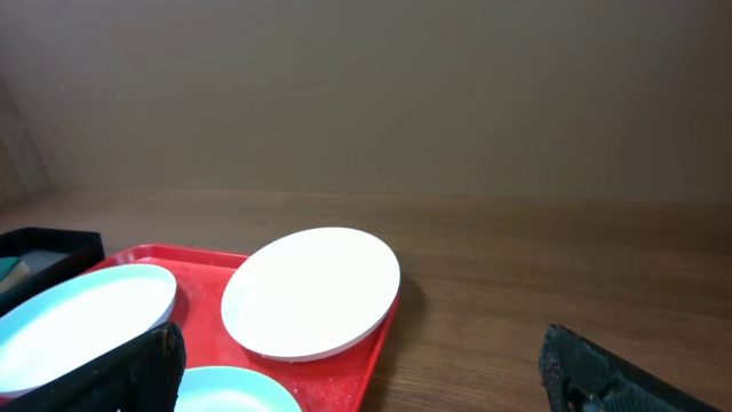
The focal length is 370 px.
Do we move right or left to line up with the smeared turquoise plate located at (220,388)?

Left.

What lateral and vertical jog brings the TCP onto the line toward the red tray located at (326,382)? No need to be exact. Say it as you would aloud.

Left: three centimetres, then down: nineteen centimetres.

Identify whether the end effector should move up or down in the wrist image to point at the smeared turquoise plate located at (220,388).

Down.

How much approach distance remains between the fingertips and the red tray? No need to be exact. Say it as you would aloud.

Fourteen centimetres.

